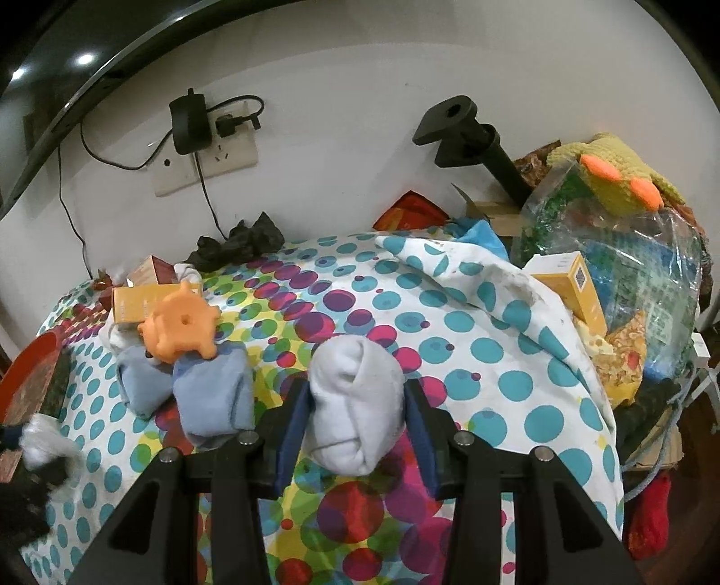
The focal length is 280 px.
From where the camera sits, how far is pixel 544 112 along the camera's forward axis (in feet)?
0.743

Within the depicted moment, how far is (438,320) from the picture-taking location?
0.209 metres

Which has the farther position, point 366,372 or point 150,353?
point 150,353

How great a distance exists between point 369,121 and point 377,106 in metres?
0.021

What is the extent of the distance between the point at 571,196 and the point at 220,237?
0.443 meters

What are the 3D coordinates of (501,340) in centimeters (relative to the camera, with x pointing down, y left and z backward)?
(2.2, -10.7, -18.2)

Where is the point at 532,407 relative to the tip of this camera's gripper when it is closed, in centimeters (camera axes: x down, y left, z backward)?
(2.1, -10.5, -0.4)

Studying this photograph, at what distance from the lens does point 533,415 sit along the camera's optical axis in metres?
0.130

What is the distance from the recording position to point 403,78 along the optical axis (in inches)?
8.82

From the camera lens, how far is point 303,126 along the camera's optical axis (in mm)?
263

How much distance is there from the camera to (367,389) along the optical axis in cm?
10.4

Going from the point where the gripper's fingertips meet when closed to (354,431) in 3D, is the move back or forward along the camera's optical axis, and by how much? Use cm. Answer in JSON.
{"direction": "back", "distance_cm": 2.9}

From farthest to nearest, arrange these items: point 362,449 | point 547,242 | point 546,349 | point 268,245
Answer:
point 268,245 → point 547,242 → point 546,349 → point 362,449

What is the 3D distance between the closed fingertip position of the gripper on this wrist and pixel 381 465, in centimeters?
4.7

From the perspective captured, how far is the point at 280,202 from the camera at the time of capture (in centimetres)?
32.4

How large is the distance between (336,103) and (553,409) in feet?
1.127

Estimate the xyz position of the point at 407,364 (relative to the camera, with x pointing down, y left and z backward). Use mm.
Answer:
(36, -35, -181)

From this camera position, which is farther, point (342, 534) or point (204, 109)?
point (204, 109)

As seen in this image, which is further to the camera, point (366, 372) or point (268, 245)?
point (268, 245)

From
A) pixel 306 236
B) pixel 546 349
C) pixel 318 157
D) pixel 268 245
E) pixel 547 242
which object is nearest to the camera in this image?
pixel 546 349

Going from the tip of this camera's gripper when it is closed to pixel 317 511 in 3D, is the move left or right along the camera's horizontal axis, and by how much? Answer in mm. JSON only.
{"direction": "left", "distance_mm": 20}

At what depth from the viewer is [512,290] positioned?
16.9 centimetres

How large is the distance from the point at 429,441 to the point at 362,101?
0.323m

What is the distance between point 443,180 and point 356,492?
13.11 inches

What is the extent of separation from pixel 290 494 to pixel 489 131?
1.087 ft

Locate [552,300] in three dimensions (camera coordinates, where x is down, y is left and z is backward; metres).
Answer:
(-0.007, -0.131, -0.150)

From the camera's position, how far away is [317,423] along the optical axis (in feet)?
0.346
